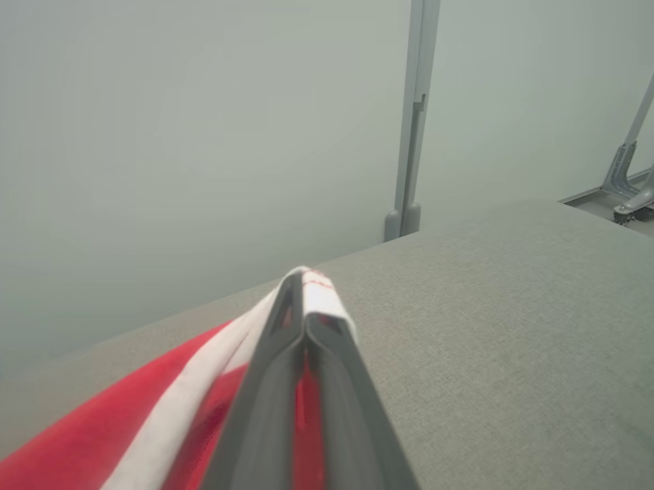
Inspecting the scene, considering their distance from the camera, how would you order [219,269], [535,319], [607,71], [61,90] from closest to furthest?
[535,319] → [61,90] → [219,269] → [607,71]

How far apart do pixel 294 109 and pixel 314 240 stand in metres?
0.303

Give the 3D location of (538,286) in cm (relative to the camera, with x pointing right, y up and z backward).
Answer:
(27.4, -5.4, -43.9)

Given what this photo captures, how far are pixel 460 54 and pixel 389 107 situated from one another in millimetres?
205

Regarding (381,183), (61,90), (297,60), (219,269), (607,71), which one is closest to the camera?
(61,90)

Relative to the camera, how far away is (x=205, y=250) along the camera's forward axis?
0.687m

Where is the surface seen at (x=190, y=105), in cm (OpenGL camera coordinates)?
(-22.6, 23.1, -55.0)

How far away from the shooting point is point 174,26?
0.490m

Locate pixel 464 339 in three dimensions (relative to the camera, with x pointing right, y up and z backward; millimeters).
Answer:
(145, -101, -354)

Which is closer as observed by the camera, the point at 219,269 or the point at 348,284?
the point at 348,284

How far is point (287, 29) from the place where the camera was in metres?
0.568

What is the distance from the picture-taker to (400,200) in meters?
0.889

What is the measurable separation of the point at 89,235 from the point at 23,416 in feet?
1.192

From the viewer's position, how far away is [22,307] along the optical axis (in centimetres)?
56.3

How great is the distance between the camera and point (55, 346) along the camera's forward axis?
62.3cm

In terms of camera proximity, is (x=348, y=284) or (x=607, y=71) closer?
(x=348, y=284)

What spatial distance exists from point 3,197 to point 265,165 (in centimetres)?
42.6

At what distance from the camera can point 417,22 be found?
67.5 centimetres

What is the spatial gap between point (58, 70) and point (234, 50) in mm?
255

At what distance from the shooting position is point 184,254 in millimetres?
669

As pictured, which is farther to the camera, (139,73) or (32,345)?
(32,345)

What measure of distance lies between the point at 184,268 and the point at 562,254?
2.204ft

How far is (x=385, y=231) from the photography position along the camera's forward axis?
0.911m
